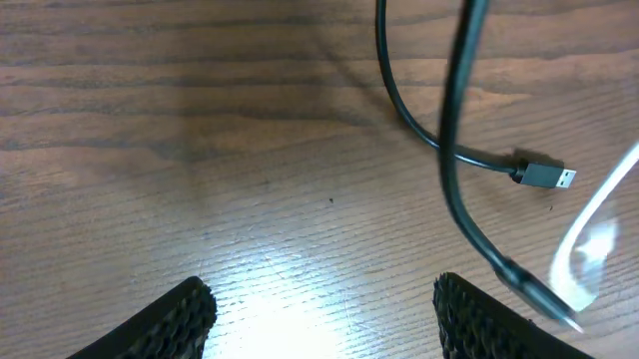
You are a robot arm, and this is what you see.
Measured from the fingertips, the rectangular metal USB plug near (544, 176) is 16.6cm away.
